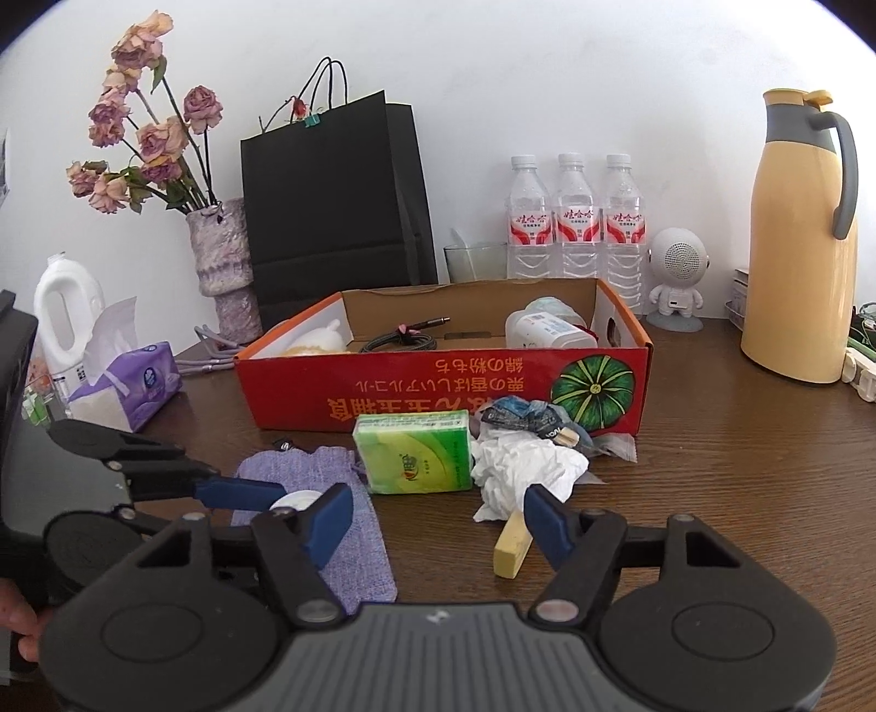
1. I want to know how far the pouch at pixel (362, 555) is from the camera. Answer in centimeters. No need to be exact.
20 cm, roughly.
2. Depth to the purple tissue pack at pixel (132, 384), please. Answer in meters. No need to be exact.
Estimated at 0.36 m.
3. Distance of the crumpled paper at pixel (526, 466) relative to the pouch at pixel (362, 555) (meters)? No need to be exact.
0.10 m or so.
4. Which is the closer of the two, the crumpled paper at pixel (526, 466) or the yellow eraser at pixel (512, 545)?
The yellow eraser is closer.
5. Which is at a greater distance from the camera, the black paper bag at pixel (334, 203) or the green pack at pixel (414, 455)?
I think the black paper bag.
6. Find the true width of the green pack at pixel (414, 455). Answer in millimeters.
Somewhere near 65 mm.
